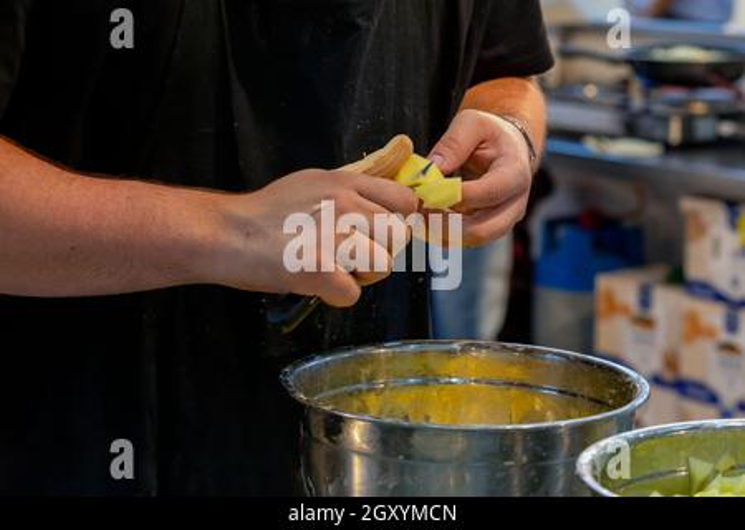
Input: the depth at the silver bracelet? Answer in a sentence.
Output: The distance between the lens and the silver bracelet is 5.2 feet.
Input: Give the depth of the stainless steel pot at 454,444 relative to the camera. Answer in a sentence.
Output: The range from the camera to the stainless steel pot at 454,444 is 4.0 feet.
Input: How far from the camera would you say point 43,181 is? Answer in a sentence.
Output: Point 43,181 appears at a camera distance of 4.4 feet.
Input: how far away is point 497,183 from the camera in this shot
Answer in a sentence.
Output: The camera sees point 497,183 at a depth of 4.9 feet.
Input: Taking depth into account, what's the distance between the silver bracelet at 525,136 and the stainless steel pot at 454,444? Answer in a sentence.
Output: Going straight from the silver bracelet at 525,136 to the stainless steel pot at 454,444 covers 1.4 feet.
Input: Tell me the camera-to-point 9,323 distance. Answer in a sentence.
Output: Relative to the camera, point 9,323 sits at a depth of 4.9 feet.
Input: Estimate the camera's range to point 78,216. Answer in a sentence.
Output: Measured from the camera, point 78,216 is 4.4 feet away.
